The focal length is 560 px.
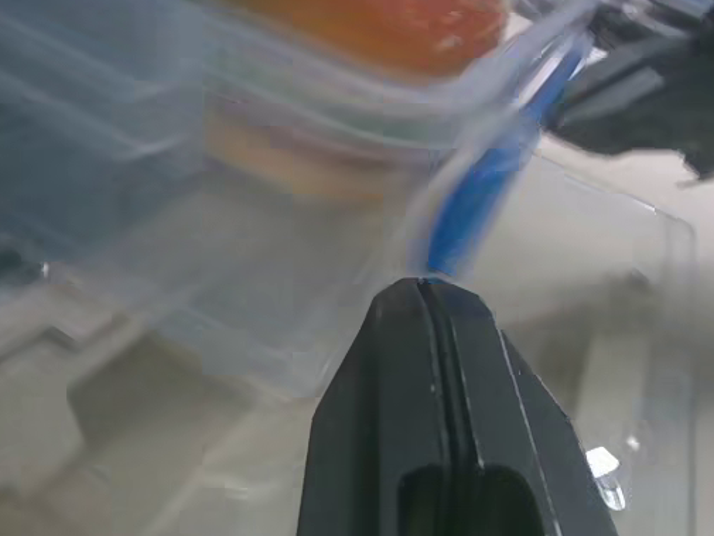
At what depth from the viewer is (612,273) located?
0.25 meters

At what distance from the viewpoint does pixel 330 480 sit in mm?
60

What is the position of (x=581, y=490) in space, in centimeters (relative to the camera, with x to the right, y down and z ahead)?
(2.4, 2.4, 5.8)

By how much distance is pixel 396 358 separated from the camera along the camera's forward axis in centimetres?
6.9

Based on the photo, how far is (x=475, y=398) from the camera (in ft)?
0.21

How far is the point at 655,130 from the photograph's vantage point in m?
0.16

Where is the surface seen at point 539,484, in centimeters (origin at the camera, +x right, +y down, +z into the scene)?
(1.9, 2.2, 5.7)

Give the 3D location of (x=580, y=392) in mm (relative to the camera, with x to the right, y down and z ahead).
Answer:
(77, 43, 188)

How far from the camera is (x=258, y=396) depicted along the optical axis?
0.16 metres

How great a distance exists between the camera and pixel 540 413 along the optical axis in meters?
0.07

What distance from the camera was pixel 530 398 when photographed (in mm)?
66

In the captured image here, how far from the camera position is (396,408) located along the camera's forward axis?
0.206 ft
